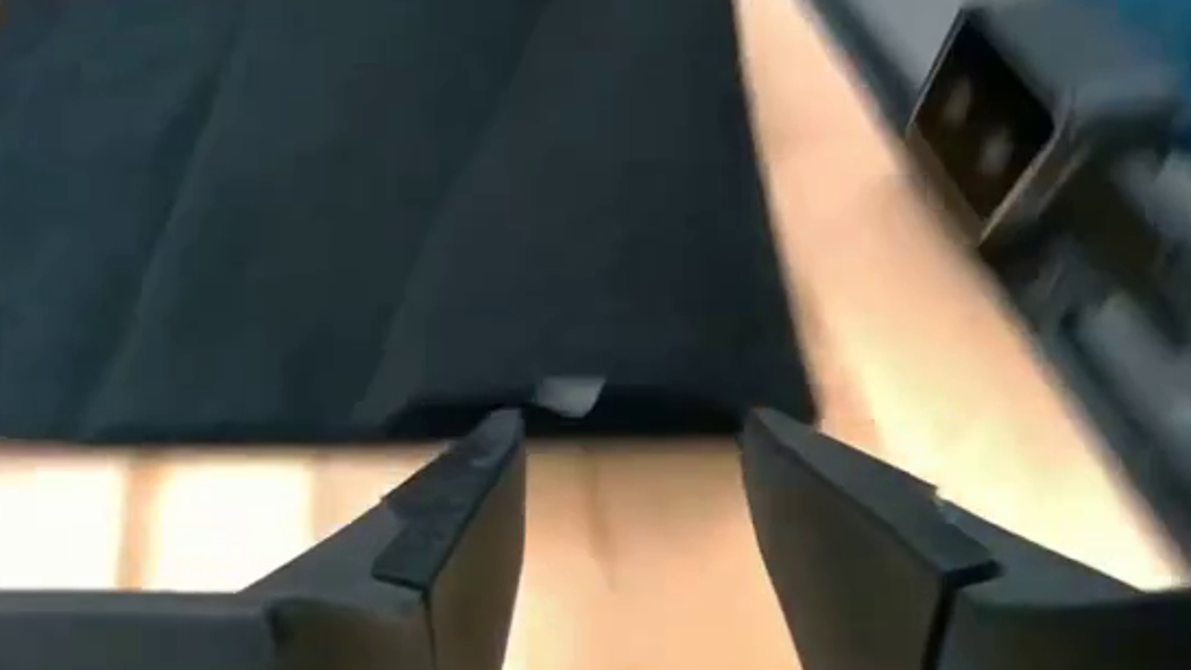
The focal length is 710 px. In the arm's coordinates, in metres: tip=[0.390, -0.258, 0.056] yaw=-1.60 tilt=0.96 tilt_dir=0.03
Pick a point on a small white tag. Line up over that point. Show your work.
Small white tag: at (568, 393)
Spot straight below the gripper: (634, 581)
Offset right in the picture ≈ -0.013 m
Offset up in the picture ≈ 0.037 m
Picture right, in the arm's axes = (cos(yaw), sin(yaw)) = (cos(-1.60), sin(-1.60)) = (-0.029, -1.000)
Picture up, in the arm's axes = (-sin(yaw), cos(yaw)) = (1.000, -0.029)
Move = offset right × picture right + offset up × picture up = -0.013 × (-0.029, -1.000) + 0.037 × (1.000, -0.029) = (0.037, 0.012) m
Goal = tip + move = (0.390, -0.258) + (0.037, 0.012) = (0.427, -0.246) m
Distance to move = √(0.037² + 0.012²) = 0.039 m
Lined up before the move (within 0.02 m)? 0.039 ≥ 0.02, so no
